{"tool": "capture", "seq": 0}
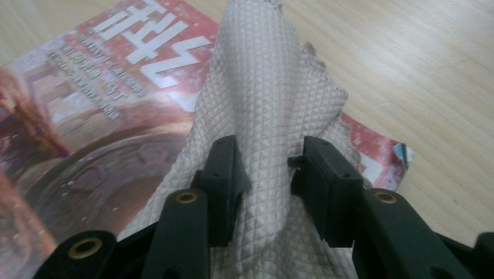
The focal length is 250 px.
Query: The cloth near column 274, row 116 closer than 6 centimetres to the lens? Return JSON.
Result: {"result": false}
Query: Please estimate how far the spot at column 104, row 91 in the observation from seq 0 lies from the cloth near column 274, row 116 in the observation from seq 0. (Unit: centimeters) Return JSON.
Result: {"result_cm": 9.9}
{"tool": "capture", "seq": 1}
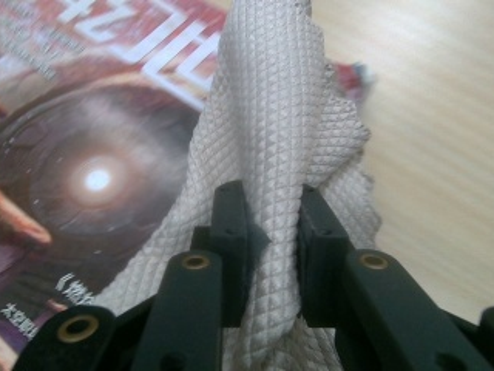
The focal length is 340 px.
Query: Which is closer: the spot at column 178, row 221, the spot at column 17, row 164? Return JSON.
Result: {"result": "spot at column 178, row 221"}
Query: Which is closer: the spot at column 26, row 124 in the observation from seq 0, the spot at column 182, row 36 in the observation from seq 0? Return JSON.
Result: {"result": "spot at column 26, row 124 in the observation from seq 0"}
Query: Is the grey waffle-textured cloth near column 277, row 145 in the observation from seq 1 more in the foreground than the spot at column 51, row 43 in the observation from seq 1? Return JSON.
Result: {"result": true}
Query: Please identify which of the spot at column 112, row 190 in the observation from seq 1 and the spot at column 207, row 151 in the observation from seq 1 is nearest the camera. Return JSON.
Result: {"result": "spot at column 207, row 151 in the observation from seq 1"}
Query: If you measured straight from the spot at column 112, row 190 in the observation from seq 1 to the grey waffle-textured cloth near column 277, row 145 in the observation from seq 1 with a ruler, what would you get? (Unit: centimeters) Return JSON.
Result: {"result_cm": 7.5}
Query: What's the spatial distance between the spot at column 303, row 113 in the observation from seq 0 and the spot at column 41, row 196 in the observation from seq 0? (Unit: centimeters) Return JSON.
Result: {"result_cm": 11.5}
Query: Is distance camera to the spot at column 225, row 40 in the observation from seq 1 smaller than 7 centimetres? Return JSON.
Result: {"result": false}
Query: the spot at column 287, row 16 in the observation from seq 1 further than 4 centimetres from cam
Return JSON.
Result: {"result": true}
